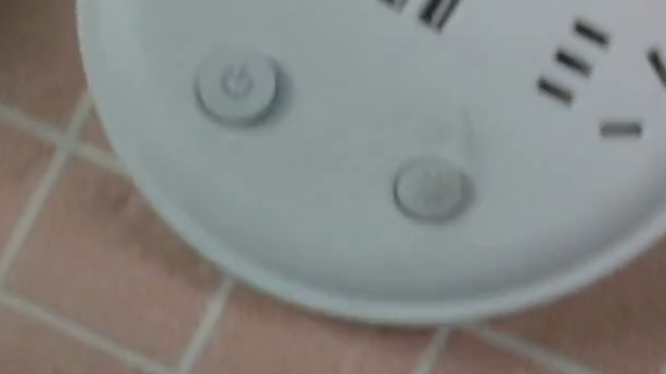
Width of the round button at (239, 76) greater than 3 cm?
no
